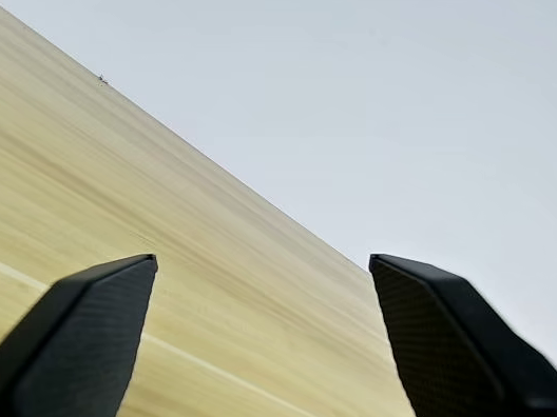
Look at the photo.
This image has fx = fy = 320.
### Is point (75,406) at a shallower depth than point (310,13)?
yes

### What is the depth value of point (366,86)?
0.634 m

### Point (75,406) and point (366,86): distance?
0.668 m

